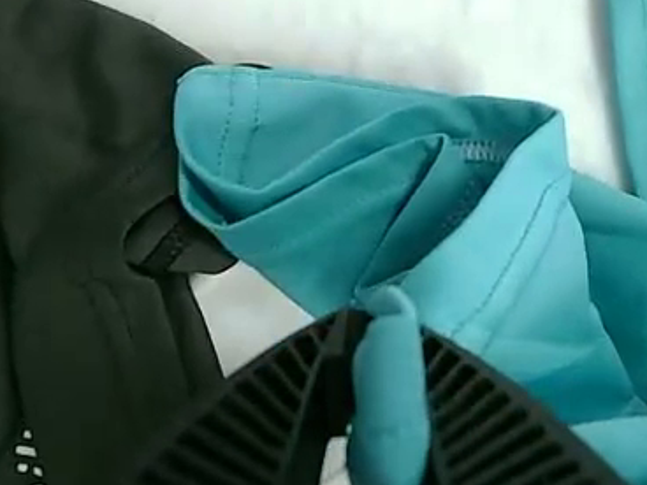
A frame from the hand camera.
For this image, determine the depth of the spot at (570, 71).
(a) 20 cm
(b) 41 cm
a
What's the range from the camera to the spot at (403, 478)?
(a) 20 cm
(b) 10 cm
b
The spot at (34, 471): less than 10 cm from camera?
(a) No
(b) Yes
a
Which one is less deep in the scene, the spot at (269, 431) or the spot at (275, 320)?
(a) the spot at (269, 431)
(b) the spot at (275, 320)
a
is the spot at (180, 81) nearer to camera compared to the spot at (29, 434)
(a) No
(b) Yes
b
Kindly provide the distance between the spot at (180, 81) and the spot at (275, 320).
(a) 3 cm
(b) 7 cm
b
